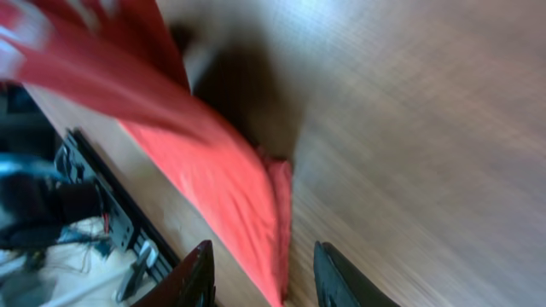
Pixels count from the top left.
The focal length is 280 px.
The surface at x=38, y=31 appears at a camera distance of 162 millimetres.
The camera is separated from the surface at x=44, y=43 by 163 millimetres.
The surface at x=389, y=110 lies at roughly 224 millimetres from the camera.
The camera is separated from the surface at x=130, y=196 by 447 millimetres.
Looking through the camera, the surface at x=355, y=226 is about 253 millimetres away.
